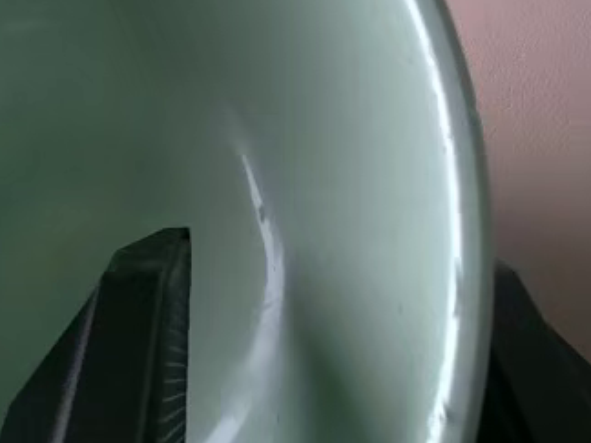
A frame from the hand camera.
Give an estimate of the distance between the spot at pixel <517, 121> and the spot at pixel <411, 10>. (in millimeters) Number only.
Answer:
74
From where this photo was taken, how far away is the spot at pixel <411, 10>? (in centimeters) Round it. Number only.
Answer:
6
